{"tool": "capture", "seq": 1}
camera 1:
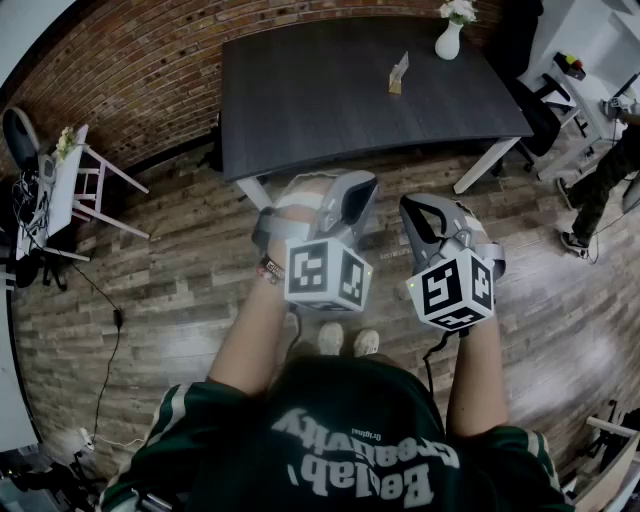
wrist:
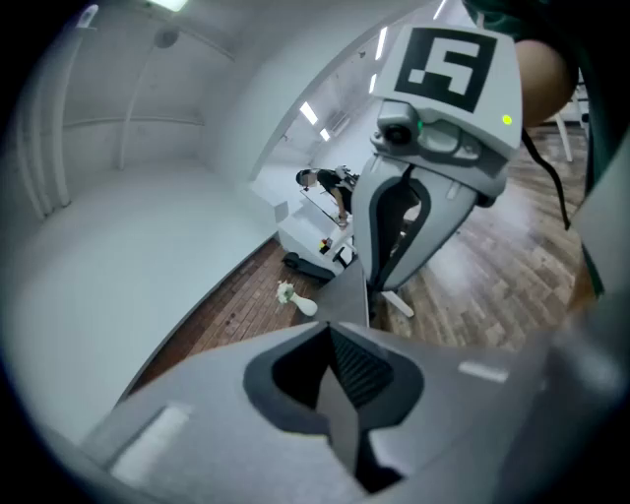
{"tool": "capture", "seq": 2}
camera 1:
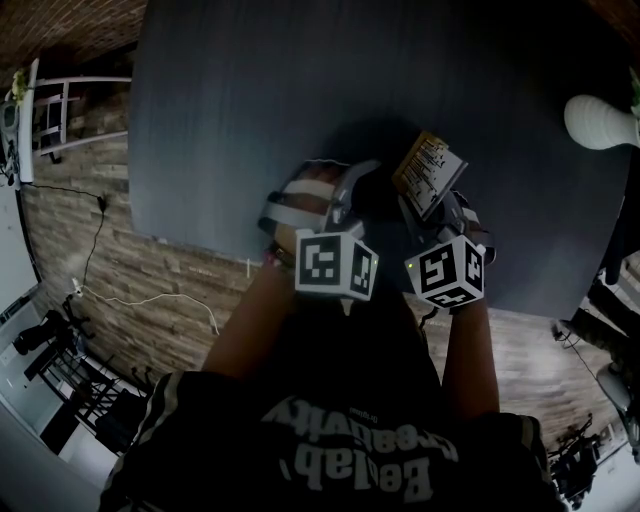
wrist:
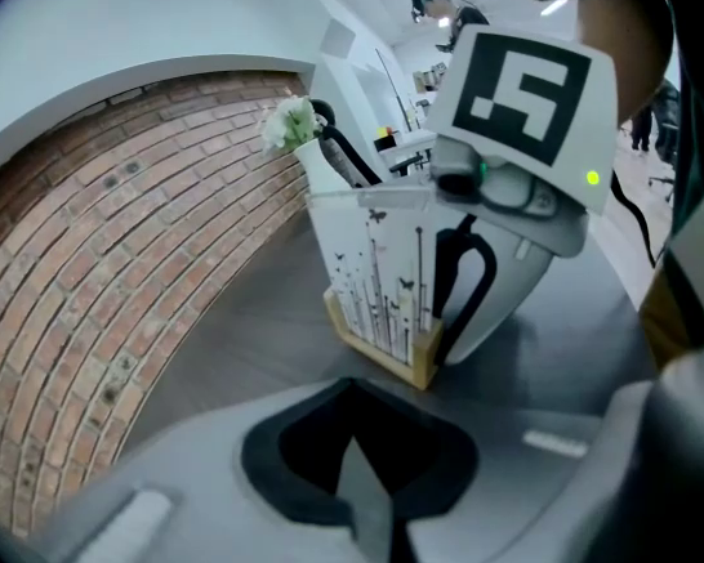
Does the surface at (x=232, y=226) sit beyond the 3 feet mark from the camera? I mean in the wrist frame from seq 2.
no
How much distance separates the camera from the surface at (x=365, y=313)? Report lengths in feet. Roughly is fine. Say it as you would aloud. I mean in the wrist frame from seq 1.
two feet
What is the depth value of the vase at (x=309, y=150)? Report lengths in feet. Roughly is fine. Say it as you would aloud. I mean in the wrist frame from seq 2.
one foot
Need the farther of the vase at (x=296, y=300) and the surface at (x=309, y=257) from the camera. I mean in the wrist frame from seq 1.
the surface at (x=309, y=257)
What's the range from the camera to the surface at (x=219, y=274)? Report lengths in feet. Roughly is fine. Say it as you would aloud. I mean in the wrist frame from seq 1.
three feet
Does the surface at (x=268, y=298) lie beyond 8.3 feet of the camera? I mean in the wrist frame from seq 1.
no
